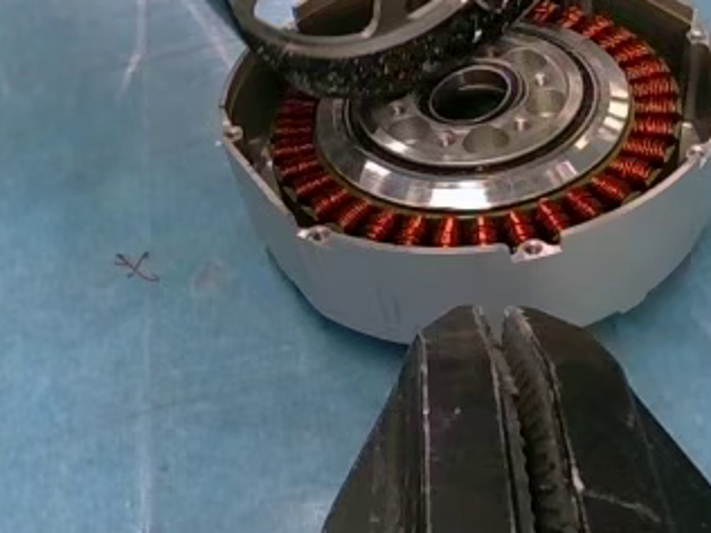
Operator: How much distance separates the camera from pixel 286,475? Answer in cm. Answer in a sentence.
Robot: I'd say 15.9 cm.
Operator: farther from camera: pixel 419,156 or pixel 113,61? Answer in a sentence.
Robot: It's pixel 113,61.
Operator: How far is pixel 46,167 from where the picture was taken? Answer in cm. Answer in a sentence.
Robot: Pixel 46,167 sits about 22.8 cm away.
